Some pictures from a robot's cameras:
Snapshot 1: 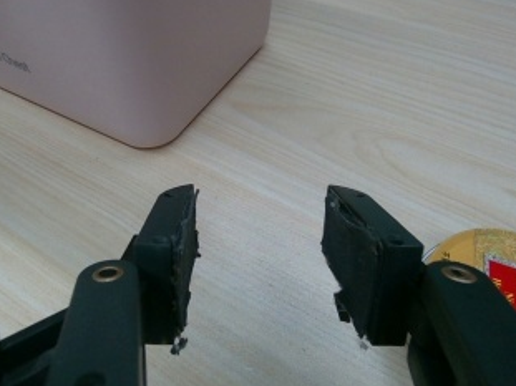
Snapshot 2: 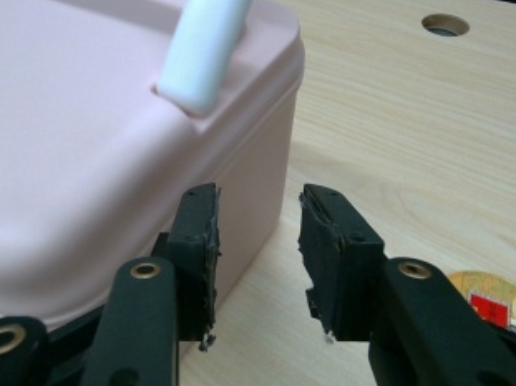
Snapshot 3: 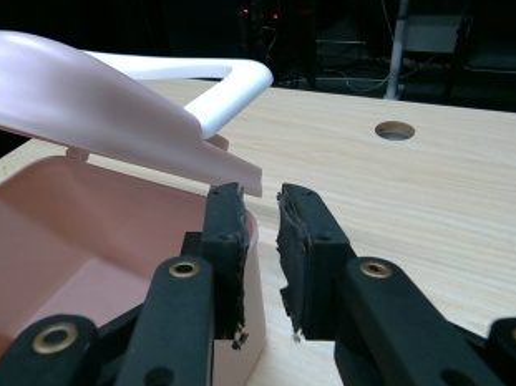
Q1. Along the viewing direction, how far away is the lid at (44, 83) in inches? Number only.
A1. 3.8

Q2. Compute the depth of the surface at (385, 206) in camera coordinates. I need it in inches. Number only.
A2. 15.5

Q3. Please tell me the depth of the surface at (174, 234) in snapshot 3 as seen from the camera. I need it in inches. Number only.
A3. 11.1

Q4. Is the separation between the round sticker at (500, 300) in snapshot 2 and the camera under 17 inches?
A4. Yes

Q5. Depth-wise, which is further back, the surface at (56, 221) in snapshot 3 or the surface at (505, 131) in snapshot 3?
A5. surface at (505, 131) in snapshot 3

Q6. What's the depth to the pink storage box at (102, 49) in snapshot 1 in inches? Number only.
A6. 5.8

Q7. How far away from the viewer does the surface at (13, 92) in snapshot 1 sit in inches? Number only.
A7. 8.3

